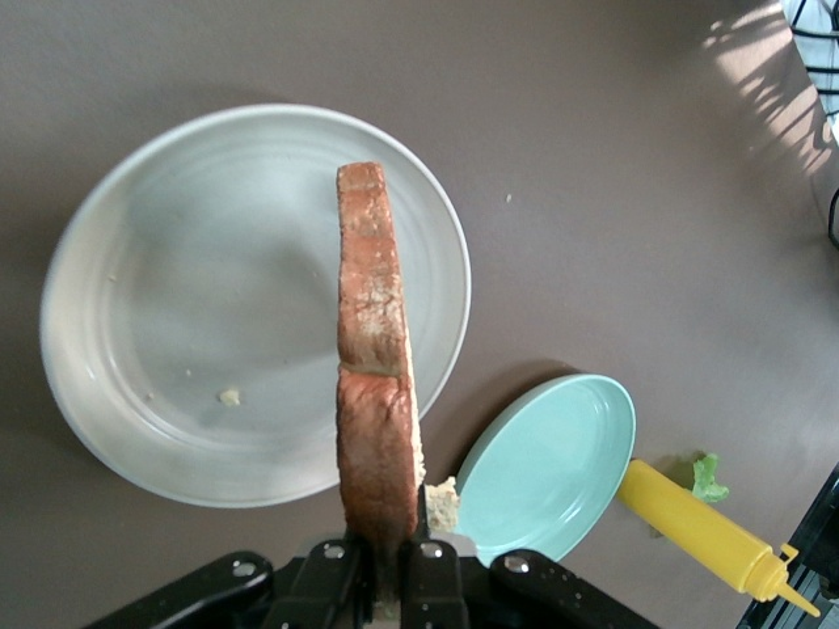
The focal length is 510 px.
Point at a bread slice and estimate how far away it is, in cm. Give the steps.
Location: (380, 451)
Edges: (339, 377), (412, 372)
Span in the image = sqrt((412 - 339)**2 + (377 - 372)**2) = 73 px
Real span ~ 1.7 cm
Distance from the camera = focal length * real span / span in the image = 510 * 1.7 / 73 = 11.9 cm
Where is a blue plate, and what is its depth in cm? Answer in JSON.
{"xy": [540, 477], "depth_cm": 44.6}
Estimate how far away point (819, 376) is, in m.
0.77
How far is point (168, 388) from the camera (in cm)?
23.8
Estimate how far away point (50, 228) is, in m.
0.20
